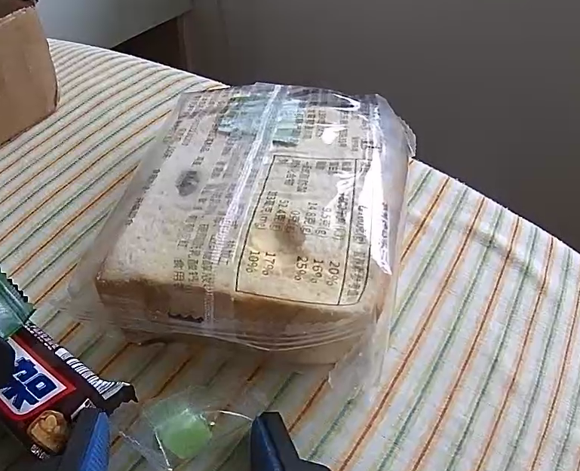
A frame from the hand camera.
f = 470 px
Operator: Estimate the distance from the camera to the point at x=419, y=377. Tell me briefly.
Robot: It's 14.0 centimeters away.
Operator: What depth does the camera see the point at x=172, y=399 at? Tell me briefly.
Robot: 12.4 centimeters, roughly.
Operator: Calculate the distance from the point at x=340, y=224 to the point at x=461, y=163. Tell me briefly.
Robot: About 54.1 centimeters apart.
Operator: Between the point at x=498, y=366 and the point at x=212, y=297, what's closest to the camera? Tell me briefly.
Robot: the point at x=212, y=297
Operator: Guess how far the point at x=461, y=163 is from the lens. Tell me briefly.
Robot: Maybe 60.2 centimeters.
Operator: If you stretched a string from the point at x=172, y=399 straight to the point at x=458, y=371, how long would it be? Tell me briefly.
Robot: 9.2 centimeters or so.
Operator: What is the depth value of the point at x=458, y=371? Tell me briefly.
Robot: Around 14.3 centimeters.
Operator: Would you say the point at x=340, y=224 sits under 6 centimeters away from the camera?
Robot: no
